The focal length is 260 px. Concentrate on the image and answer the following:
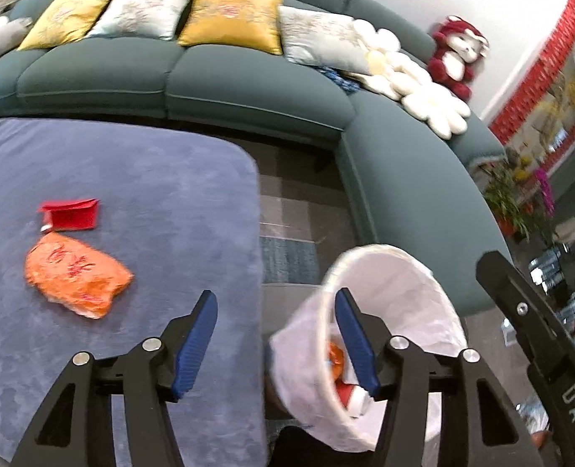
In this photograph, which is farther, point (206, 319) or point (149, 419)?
point (206, 319)

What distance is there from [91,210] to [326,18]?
48.85 inches

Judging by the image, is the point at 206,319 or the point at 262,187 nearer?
the point at 206,319

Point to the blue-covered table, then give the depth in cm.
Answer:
(172, 188), 35.4 cm

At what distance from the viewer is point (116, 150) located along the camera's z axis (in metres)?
0.349

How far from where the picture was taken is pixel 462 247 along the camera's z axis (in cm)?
64.8

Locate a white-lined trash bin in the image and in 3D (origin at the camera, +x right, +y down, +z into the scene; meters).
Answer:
(391,280), at (0.151, 0.069, 0.352)

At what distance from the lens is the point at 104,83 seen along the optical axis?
601 mm

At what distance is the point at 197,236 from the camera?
12.82 inches

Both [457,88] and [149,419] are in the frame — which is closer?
[149,419]

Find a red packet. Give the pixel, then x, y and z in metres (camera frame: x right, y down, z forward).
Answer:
(71, 215), at (-0.287, -0.022, 0.255)

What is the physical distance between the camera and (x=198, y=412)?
210mm

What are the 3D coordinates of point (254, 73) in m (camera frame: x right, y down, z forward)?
(-0.110, -0.561, 0.776)

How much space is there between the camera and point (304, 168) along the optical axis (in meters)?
1.188

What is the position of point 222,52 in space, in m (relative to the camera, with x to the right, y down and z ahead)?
(-0.240, -0.687, 0.782)

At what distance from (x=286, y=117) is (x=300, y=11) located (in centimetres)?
63.5

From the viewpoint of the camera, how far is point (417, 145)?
0.889 meters

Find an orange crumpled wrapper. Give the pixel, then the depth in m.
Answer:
[76, 274], 0.208 m

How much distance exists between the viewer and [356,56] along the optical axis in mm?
954

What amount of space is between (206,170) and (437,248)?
58.6cm

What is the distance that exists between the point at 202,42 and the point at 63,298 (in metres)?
1.046
